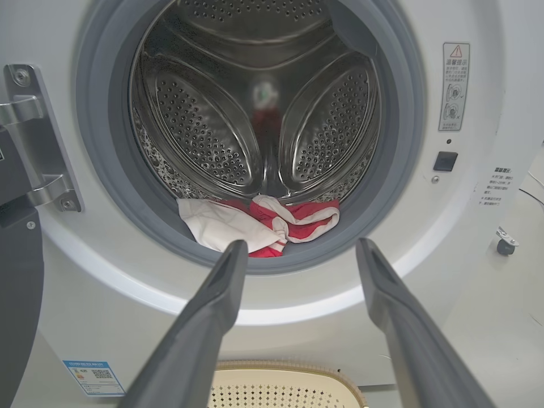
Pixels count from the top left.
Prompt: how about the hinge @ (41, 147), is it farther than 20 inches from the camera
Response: No

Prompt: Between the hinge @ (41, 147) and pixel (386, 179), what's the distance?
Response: 13.5 inches

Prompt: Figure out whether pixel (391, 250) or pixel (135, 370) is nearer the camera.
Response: Pixel (391, 250)

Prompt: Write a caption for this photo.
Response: A gripper reaches toward an open front-loading washer with some laundry inside.

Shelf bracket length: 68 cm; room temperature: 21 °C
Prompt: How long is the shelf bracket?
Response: The shelf bracket is 68 cm long.

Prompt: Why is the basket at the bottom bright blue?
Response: The basket at the bottom isn't blue; it is cream or pale yellow.

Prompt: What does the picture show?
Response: It shows a robot's two gripper fingers in front of an open washing machine holding red and white fabric, with a pale basket below.

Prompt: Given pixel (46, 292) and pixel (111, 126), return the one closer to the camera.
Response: Pixel (111, 126)

